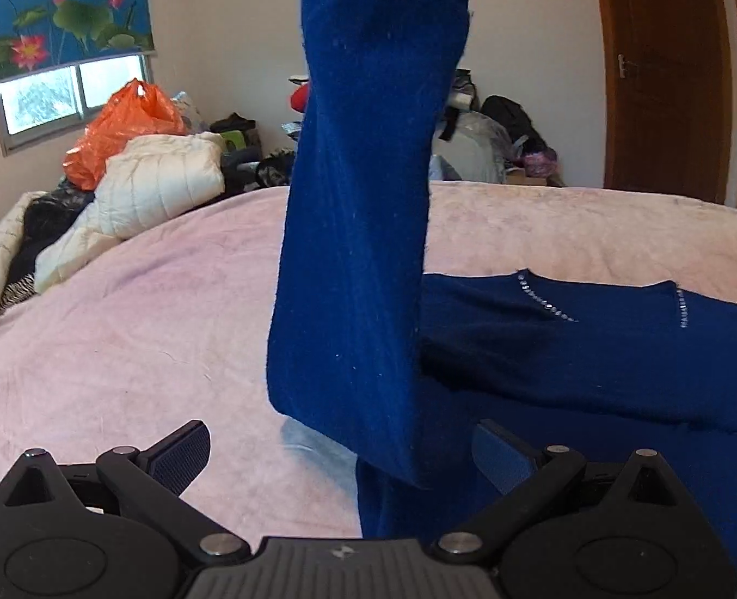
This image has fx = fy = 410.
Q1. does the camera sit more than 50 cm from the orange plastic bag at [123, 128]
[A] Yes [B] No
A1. A

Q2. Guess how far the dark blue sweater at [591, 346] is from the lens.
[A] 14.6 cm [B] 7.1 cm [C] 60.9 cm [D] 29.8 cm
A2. D

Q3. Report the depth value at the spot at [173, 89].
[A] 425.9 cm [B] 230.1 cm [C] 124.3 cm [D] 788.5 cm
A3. B

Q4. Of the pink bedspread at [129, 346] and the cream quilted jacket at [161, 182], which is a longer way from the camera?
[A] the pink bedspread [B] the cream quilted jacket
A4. B

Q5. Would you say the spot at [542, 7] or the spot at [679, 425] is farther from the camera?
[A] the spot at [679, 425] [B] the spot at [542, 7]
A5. B

